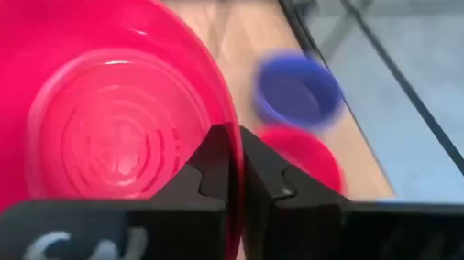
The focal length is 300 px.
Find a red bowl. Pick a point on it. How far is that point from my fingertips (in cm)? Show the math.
Where the fingertips would meet: at (231, 148), depth ~ 10.9 cm
Red bowl: at (298, 146), depth ~ 42.8 cm
Forward = object depth - fingertip depth = 42.8 - 10.9 = 31.9 cm
Right of the fingertips ~ 12.7 cm
Down from the fingertips ~ 5.2 cm
Distance = sqrt(forward**2 + right**2 + down**2) = sqrt(31.9**2 + 12.7**2 + 5.2**2) = 34.7 cm
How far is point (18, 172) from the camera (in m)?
0.145
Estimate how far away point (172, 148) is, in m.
0.145
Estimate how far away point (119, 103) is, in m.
0.148
